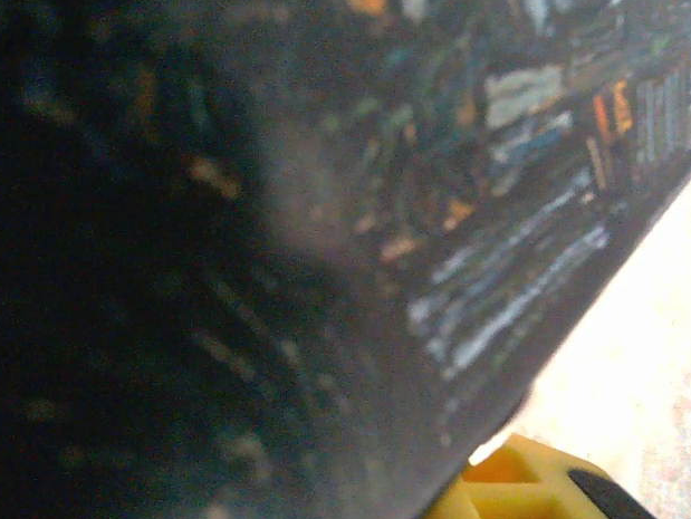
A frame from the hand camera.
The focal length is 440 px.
1. quick q: pixel column 587, row 410 under 10 cm from the cam? Return a boolean.
false
2. Where along the depth axis is pixel column 643, row 250, counting from the camera?
28.5 cm
3. From the camera's point of view, is pixel column 526, row 430 more than 30 cm away? Return a boolean.
false
